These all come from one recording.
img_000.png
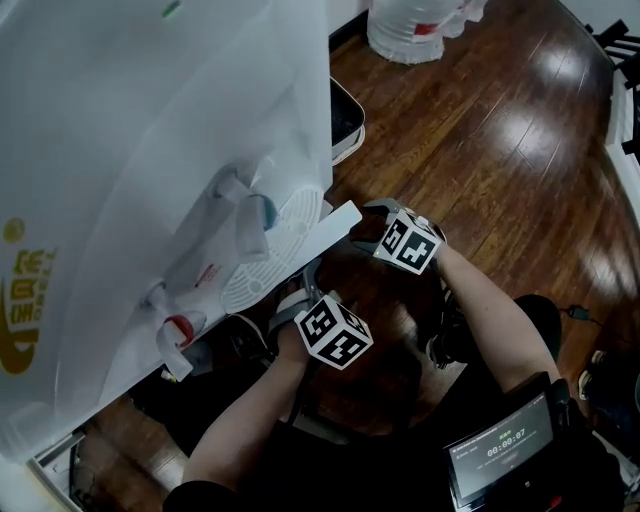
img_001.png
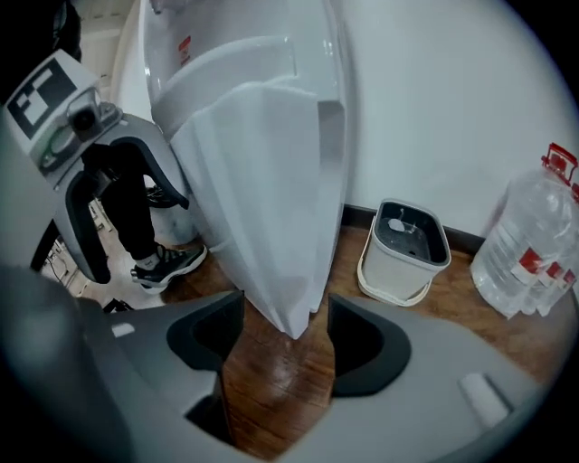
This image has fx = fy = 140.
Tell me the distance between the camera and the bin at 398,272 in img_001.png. 8.5 inches
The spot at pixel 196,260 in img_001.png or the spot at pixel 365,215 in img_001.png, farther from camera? the spot at pixel 365,215 in img_001.png
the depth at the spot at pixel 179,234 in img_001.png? 19.3 inches
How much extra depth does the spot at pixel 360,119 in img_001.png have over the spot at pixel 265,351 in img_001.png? 3.6 inches
